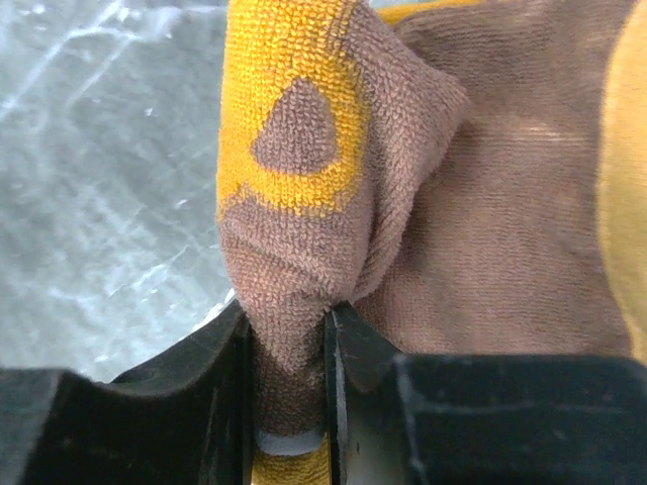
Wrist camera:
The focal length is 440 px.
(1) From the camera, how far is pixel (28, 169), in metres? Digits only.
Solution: 0.255
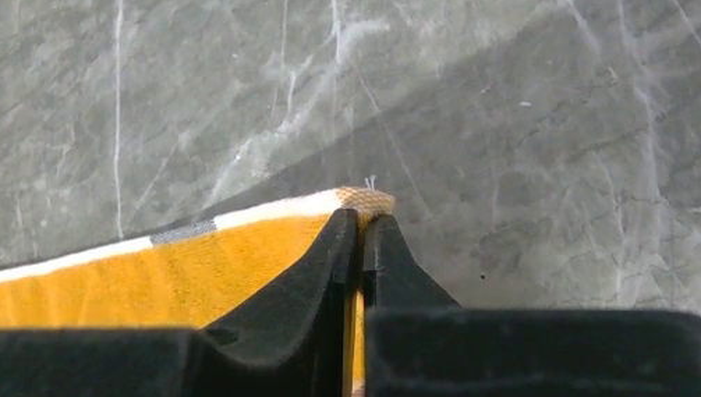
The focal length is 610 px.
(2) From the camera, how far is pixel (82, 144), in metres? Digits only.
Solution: 0.294
